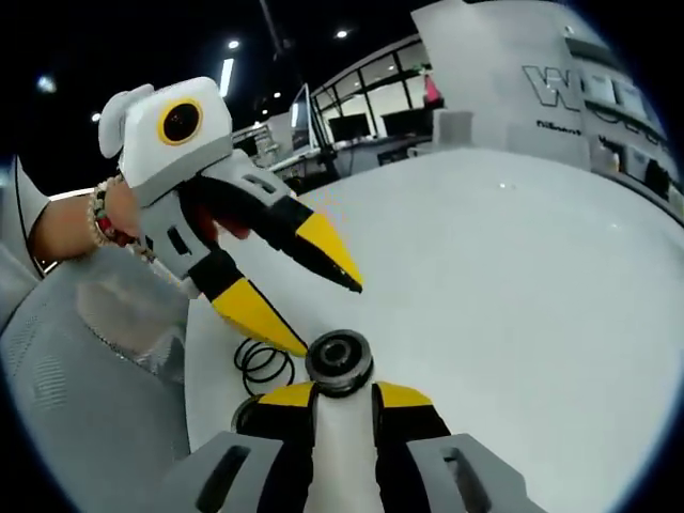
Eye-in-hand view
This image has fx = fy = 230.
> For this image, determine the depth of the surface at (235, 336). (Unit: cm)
The camera is 19.2 cm from the surface at (235, 336).
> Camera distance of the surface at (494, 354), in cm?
11.6 cm.
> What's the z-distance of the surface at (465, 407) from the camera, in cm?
Estimated at 9.6 cm.
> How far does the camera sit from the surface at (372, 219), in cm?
Approximately 33.7 cm.
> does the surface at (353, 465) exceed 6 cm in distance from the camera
Yep.
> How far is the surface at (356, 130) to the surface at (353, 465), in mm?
Around 2904 mm, point to point.
